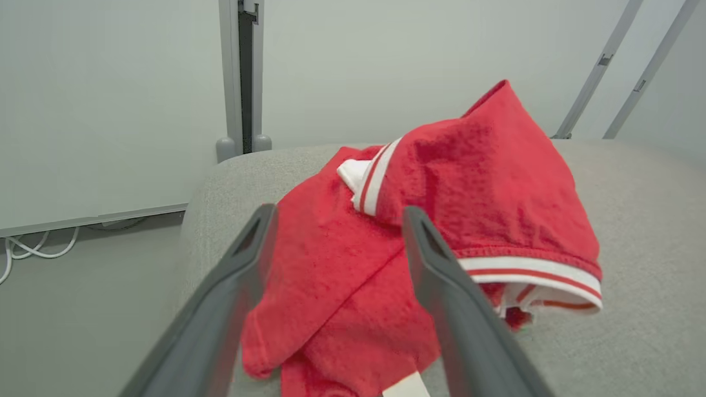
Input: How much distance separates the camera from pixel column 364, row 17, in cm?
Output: ~61.6 cm.
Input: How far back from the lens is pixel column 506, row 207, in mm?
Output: ~166 mm.
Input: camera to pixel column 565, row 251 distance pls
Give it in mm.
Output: ~162 mm.
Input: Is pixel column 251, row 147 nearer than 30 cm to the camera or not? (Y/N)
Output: N.
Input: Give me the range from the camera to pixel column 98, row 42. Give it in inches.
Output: ~18.4 in.
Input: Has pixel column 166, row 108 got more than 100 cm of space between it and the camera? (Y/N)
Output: N.
